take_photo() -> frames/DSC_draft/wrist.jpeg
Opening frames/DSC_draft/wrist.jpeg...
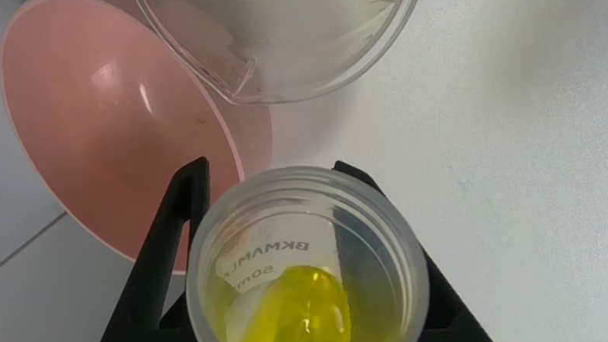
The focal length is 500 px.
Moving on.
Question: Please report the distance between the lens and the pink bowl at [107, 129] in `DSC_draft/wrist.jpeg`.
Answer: Approx. 28.3 cm

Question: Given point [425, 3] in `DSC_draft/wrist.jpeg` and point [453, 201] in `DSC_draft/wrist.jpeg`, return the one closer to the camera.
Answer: Point [425, 3] in `DSC_draft/wrist.jpeg`

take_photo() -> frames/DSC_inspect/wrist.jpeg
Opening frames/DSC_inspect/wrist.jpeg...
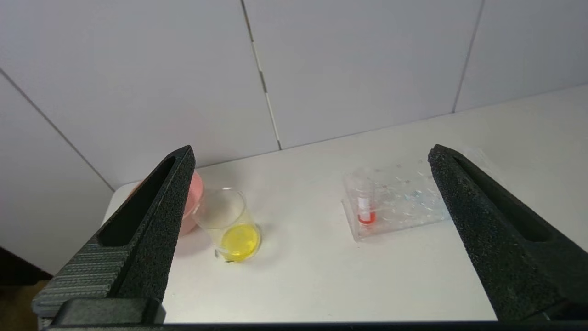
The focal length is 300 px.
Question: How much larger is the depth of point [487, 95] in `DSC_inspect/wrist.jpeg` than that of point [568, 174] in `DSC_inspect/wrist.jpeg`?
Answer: Approx. 12.1 cm

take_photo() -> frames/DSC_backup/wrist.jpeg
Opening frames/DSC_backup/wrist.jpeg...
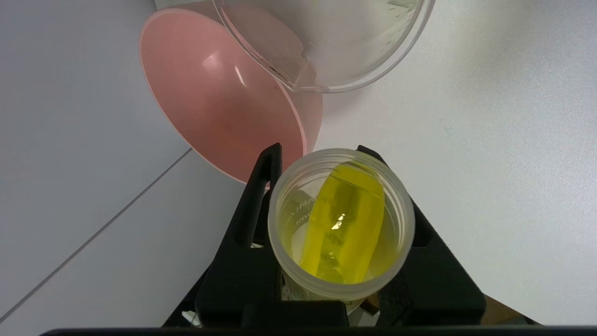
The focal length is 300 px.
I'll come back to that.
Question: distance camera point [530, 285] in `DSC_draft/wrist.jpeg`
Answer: Approx. 26.3 cm

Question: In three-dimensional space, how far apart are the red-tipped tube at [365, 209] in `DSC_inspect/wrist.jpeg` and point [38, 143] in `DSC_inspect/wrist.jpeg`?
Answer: Approx. 63.5 cm

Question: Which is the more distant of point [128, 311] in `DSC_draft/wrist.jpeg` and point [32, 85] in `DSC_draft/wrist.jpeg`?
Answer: Point [32, 85] in `DSC_draft/wrist.jpeg`

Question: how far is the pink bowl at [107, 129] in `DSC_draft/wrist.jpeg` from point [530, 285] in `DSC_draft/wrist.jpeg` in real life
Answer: Approx. 24.3 cm

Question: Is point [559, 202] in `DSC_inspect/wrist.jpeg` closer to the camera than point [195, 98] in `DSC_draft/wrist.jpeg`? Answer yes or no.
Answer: No

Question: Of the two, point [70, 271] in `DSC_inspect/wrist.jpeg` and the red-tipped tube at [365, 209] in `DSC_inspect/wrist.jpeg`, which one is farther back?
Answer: The red-tipped tube at [365, 209] in `DSC_inspect/wrist.jpeg`

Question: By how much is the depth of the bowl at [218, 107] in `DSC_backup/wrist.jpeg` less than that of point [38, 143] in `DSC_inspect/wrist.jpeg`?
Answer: 29.6 cm

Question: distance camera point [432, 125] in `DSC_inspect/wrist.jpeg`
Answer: Approx. 65.7 cm

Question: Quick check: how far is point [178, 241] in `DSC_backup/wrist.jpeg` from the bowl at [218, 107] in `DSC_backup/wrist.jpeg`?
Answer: Approx. 33.5 cm

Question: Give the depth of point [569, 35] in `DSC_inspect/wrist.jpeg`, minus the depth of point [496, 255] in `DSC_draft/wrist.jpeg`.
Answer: 30.2 cm

